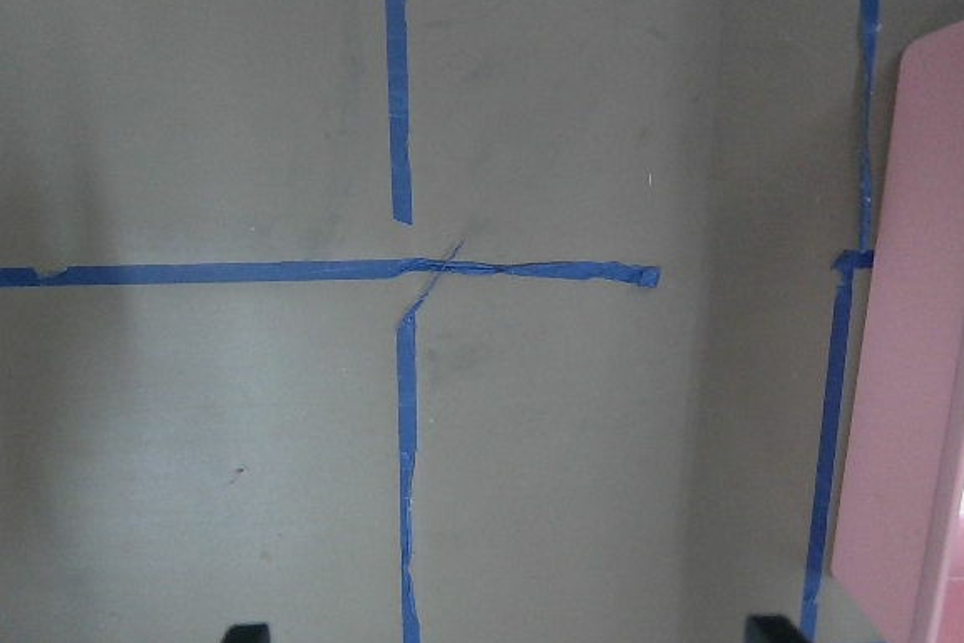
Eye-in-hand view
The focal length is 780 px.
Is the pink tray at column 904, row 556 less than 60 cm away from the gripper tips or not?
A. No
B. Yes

B. Yes

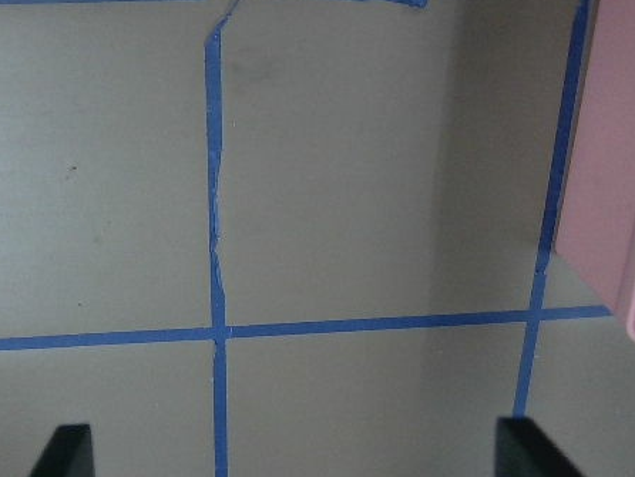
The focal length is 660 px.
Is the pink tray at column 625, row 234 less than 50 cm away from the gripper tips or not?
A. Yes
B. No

A. Yes

